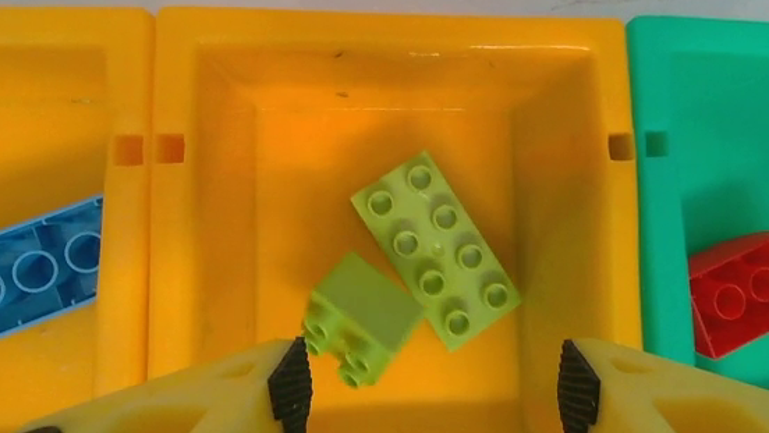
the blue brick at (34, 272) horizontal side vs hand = left
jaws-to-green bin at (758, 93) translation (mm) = right 113, up 12, forward 110
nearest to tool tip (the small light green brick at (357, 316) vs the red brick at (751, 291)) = small light green brick
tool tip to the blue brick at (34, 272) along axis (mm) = 70
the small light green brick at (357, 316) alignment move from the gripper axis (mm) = left 23, down 44
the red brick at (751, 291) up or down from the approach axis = down
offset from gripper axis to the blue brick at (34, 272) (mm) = left 126, down 34
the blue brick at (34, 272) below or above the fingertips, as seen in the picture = above
